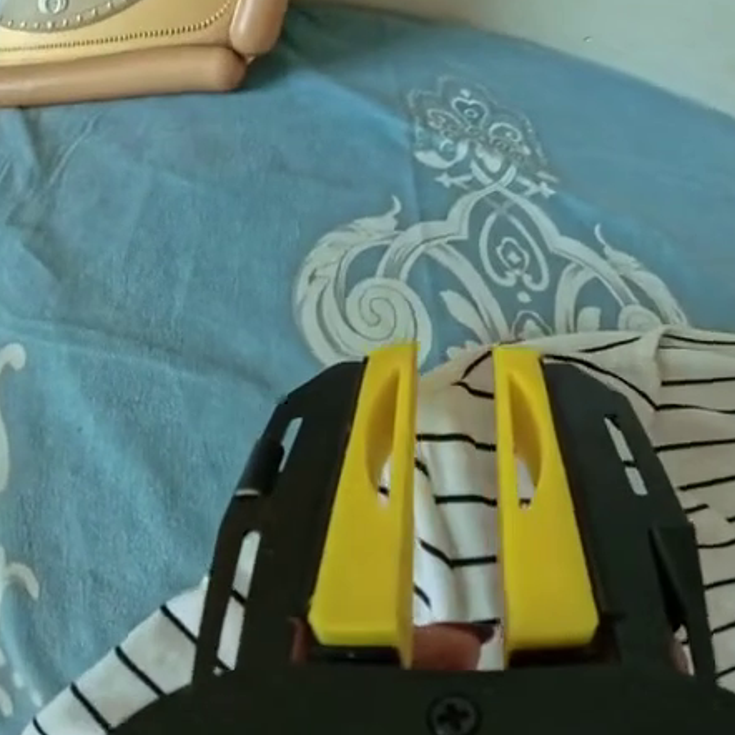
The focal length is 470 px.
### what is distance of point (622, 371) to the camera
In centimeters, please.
27.3 cm

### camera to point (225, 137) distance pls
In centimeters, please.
34.0 cm

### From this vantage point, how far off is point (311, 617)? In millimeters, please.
65 mm

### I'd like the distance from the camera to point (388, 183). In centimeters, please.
33.5 cm

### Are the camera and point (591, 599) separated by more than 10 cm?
no

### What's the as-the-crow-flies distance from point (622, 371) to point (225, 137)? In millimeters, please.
343 mm

